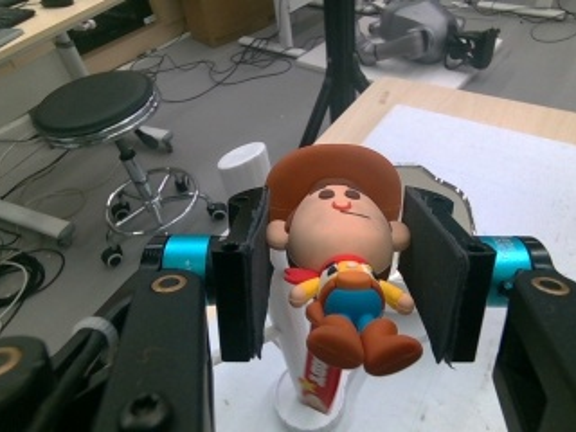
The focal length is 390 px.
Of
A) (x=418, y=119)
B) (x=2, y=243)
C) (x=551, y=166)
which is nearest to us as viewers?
(x=551, y=166)

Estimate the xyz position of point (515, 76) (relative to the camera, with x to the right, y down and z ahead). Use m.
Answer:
(1.026, -0.628, 1.709)

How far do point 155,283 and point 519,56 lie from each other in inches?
87.82

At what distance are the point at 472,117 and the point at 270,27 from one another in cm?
213.2

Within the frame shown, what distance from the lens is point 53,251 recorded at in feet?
4.521

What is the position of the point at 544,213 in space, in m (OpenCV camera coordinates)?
(0.292, -0.003, 0.431)

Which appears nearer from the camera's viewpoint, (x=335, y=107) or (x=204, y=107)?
(x=335, y=107)

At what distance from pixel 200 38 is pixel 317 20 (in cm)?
72.6

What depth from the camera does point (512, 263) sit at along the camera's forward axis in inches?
3.27

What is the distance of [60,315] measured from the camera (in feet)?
3.907

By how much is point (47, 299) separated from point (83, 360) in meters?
1.392

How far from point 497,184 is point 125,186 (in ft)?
4.005

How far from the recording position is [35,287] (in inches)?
50.20

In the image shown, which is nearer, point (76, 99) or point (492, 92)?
point (76, 99)

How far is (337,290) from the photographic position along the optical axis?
0.284ft

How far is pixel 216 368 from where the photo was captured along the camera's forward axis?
0.355 metres

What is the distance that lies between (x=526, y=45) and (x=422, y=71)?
604mm

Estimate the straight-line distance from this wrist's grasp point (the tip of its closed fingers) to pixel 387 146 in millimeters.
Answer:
463

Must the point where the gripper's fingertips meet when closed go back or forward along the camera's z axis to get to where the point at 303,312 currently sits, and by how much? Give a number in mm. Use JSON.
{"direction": "forward", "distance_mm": 104}

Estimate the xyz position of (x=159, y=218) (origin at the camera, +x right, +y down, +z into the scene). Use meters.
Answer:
(-0.412, 0.009, 1.273)

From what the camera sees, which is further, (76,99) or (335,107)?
(335,107)

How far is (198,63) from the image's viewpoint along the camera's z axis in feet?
7.274

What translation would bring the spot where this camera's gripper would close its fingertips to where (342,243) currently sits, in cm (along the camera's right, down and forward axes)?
(0.0, -0.1, -1.7)

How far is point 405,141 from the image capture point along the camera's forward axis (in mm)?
549

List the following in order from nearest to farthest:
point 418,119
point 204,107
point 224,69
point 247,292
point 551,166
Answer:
point 247,292
point 551,166
point 418,119
point 204,107
point 224,69

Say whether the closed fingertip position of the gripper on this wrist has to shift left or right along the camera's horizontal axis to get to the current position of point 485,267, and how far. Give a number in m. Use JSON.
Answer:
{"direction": "right", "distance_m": 0.026}

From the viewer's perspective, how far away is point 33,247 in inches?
54.98
